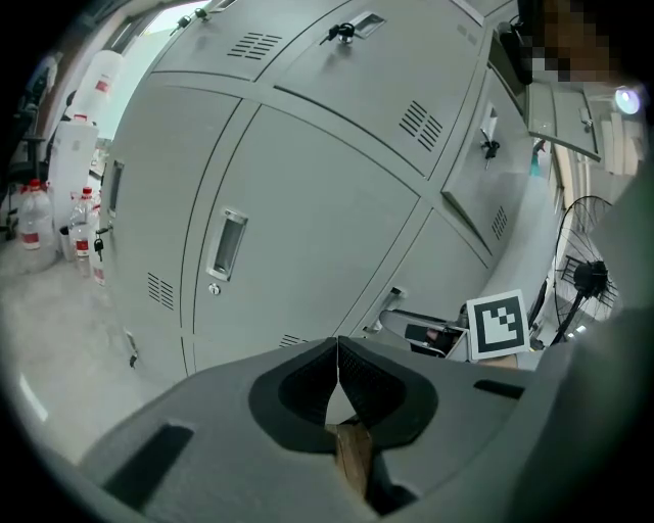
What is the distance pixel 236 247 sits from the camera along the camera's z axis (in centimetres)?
19.9

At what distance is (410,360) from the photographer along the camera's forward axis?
71mm

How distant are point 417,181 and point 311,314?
0.894ft

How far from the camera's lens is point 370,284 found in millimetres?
251

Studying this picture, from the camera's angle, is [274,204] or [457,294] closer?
[274,204]

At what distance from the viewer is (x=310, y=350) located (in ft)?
0.285

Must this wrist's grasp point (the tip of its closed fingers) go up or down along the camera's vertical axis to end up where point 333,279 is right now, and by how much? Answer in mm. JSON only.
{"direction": "up", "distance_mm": 27}

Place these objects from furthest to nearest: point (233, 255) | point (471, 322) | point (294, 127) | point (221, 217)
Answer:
point (233, 255)
point (221, 217)
point (294, 127)
point (471, 322)

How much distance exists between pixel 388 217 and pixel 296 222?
13.1 cm

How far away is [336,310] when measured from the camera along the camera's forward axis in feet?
0.853

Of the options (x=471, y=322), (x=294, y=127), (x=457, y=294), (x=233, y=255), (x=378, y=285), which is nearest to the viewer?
(x=471, y=322)

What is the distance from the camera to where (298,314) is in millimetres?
253

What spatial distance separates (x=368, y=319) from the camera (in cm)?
27.8

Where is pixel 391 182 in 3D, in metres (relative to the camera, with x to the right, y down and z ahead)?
(0.084, -0.113, 0.196)

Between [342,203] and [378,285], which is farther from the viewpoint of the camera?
[378,285]

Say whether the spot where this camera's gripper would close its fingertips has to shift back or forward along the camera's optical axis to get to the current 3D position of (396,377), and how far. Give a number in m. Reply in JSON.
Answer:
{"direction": "back", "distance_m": 0.055}

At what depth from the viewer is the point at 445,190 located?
205 mm

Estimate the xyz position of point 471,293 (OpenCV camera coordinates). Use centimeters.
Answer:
(35.1, 7.9, 30.8)

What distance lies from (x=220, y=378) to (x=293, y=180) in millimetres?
203

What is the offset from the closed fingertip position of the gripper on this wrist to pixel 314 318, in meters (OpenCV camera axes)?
(-0.039, 0.044, 0.150)

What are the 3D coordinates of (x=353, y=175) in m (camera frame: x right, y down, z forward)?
(0.027, -0.115, 0.187)

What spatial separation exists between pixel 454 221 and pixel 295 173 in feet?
0.894

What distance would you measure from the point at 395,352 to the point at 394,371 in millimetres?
24

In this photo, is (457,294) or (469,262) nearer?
(469,262)

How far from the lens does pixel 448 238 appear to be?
9.48 inches

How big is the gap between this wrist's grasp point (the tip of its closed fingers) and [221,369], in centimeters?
8.2

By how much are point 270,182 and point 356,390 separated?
22.8 cm
